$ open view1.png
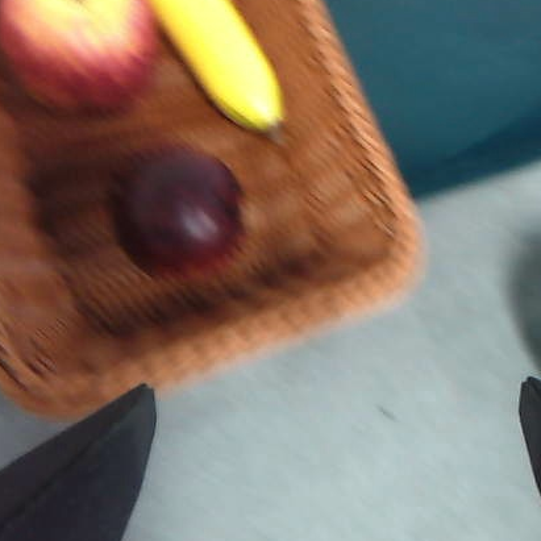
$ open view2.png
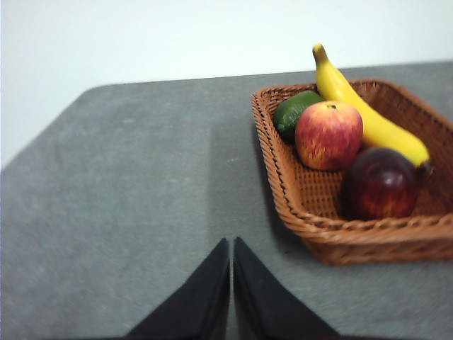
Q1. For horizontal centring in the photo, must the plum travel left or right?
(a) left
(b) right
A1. (a) left

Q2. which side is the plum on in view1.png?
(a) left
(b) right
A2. (a) left

